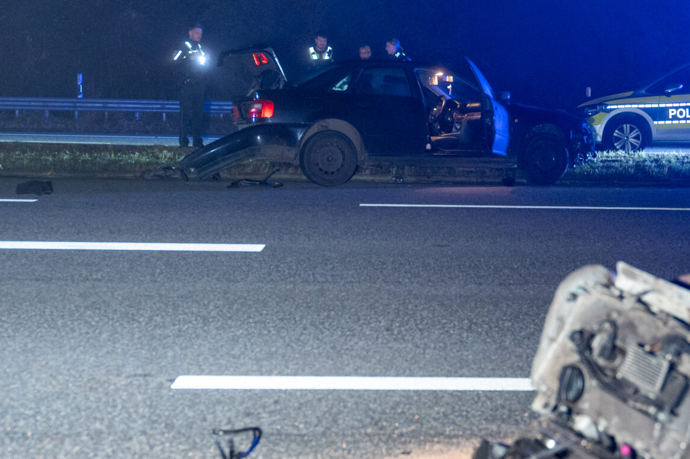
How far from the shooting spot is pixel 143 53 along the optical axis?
32621 mm

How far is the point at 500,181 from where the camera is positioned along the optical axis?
39.6 feet

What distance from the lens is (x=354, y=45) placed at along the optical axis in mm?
32676

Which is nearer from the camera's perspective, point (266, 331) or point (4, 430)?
point (4, 430)

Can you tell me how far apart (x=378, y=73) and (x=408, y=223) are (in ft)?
11.8

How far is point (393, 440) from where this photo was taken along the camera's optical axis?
3930 millimetres

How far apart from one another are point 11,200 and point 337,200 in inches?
131

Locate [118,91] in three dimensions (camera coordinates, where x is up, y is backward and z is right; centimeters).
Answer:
(449, -3094, -722)

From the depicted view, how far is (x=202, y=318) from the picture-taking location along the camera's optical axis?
565cm

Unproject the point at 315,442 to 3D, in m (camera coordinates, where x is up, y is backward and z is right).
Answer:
(-0.88, -3.95, -0.11)

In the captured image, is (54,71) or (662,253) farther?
(54,71)

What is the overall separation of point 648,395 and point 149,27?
3195 centimetres

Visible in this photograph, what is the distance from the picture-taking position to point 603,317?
266cm

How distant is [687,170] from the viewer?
1264 centimetres

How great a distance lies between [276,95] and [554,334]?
8949 millimetres

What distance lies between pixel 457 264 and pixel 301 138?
4.78m

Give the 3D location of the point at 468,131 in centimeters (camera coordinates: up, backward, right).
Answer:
(125, -1177, 157)

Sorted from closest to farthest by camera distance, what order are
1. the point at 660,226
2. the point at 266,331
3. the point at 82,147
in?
the point at 266,331
the point at 660,226
the point at 82,147

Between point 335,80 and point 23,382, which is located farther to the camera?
point 335,80

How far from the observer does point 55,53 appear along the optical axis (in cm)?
3348

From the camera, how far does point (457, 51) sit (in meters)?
36.5

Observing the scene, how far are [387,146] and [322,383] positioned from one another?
732 centimetres

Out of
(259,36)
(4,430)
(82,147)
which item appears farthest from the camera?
(259,36)
